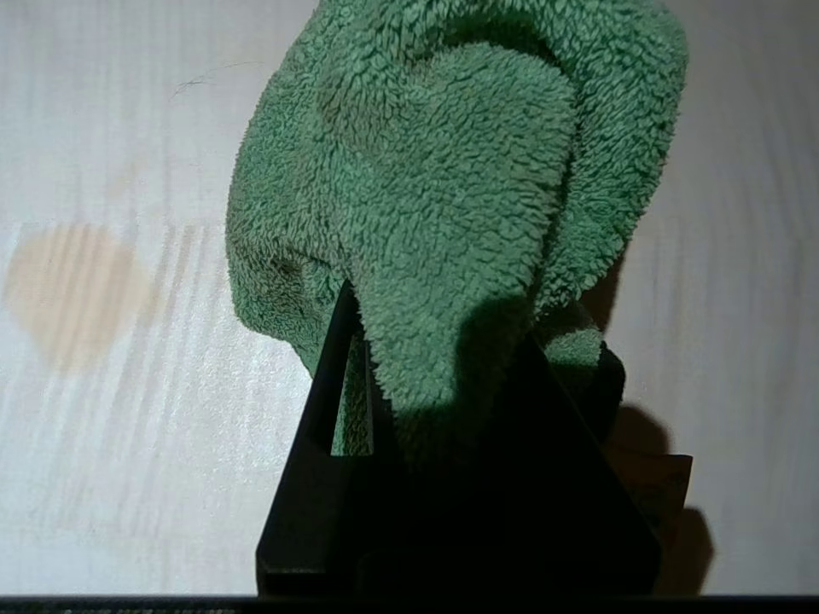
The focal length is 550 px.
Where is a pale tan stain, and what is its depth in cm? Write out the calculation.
Position in the image: (73, 291)
Edge pixels: (24, 329), (130, 247)
Apparent size = sqrt((130 - 24)**2 + (329 - 247)**2) = 134 px
Actual size ~ 6.0 cm
Distance = focal length * actual size / apparent size = 550 * 6.0 / 134 = 24.6 cm
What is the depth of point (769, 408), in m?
0.204
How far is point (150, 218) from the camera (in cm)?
24.9
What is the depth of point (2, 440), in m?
0.237
